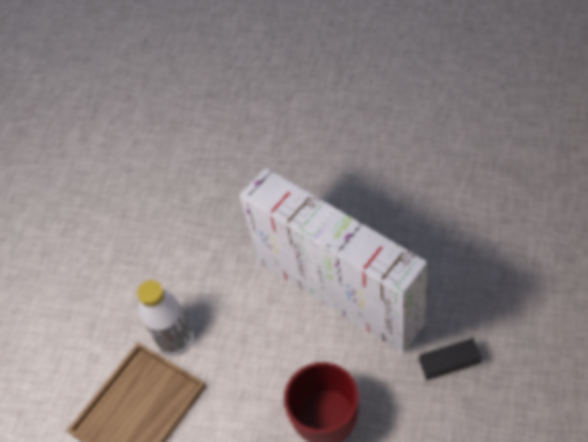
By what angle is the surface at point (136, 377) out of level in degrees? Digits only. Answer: 1
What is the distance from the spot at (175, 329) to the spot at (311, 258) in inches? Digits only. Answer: 7.5
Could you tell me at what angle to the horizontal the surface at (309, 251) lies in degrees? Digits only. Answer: 90
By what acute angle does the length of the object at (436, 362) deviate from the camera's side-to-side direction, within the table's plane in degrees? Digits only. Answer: 15
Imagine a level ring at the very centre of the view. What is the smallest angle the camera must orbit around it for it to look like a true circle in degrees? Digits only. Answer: 33
